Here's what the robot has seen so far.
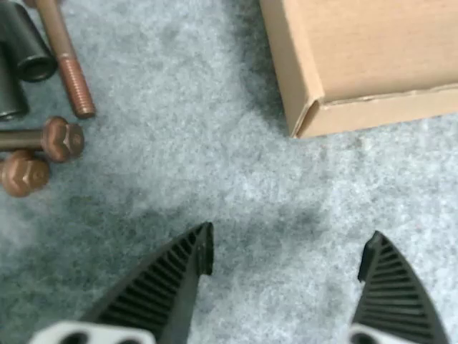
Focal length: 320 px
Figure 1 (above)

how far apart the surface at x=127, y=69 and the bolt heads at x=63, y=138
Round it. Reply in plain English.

Straight line: 0.05 meters.

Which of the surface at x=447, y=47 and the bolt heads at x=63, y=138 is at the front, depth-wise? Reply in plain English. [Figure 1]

The bolt heads at x=63, y=138 is the nearer one.

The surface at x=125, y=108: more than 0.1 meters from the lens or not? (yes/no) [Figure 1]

yes

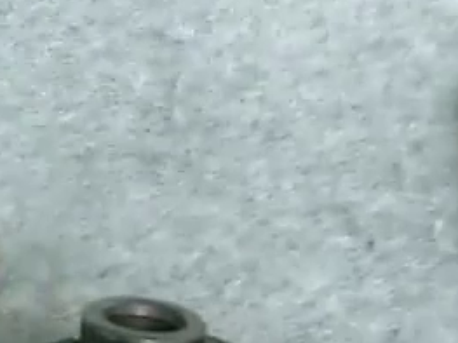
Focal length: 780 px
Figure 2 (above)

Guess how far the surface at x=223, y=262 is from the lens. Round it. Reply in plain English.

Its depth is about 0.23 meters.

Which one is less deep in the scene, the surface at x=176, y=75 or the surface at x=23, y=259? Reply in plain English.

the surface at x=23, y=259

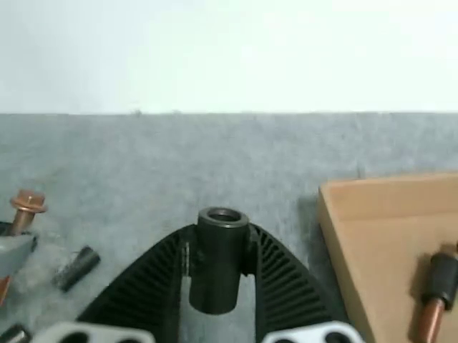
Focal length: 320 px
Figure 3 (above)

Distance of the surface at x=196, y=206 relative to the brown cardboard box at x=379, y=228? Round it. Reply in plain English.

Somewhere around 0.16 meters.

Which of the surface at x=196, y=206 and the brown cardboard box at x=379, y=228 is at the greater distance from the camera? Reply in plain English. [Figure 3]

Farther: the surface at x=196, y=206

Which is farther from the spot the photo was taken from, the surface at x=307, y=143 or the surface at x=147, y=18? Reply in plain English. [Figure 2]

The surface at x=147, y=18 is farther.

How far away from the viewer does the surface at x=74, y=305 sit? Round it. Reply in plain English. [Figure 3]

The depth is 0.23 meters.

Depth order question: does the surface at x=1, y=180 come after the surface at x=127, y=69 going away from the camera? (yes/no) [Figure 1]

no

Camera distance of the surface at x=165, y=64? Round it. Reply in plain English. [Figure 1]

Looks like 0.16 meters.

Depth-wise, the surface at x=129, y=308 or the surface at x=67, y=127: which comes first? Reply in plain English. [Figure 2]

The surface at x=129, y=308 is the nearer one.

